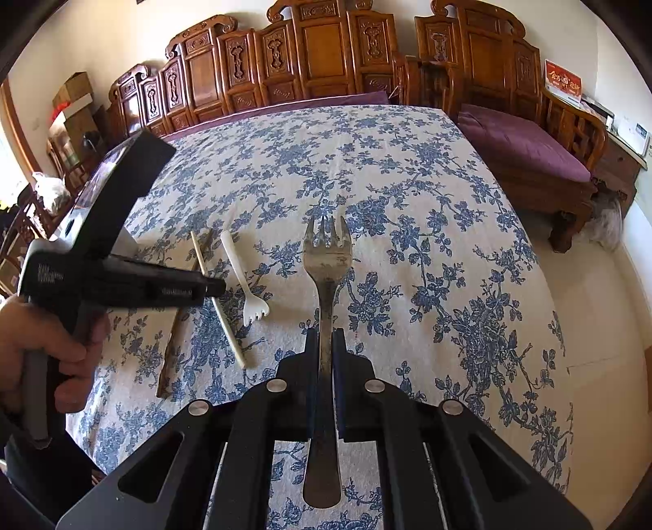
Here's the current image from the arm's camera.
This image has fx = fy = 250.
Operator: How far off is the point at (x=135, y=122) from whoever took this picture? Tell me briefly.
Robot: The point at (x=135, y=122) has a depth from the camera of 1.191 metres.
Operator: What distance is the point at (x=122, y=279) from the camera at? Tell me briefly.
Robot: The depth of the point at (x=122, y=279) is 0.095 metres.
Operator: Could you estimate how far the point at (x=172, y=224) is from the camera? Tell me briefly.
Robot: The estimated depth of the point at (x=172, y=224) from the camera is 0.325 metres.
